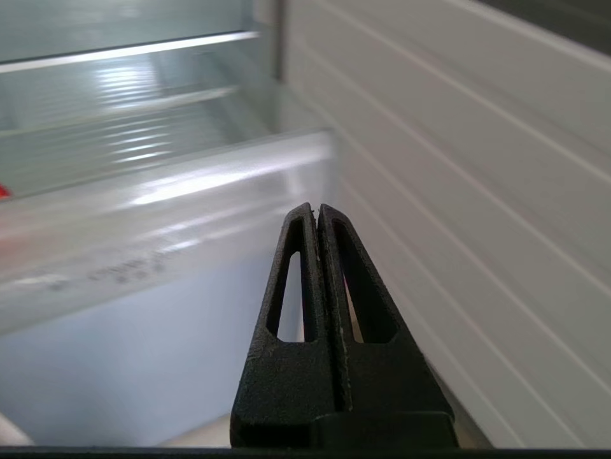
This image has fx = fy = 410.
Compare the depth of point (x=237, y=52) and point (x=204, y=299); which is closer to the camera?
Point (x=237, y=52)

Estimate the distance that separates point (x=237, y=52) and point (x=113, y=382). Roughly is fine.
69 centimeters

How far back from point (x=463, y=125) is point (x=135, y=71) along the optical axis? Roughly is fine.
35 centimeters

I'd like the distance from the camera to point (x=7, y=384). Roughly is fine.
68 centimeters

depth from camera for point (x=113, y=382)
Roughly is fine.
83 centimeters

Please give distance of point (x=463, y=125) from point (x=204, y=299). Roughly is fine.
63 centimeters

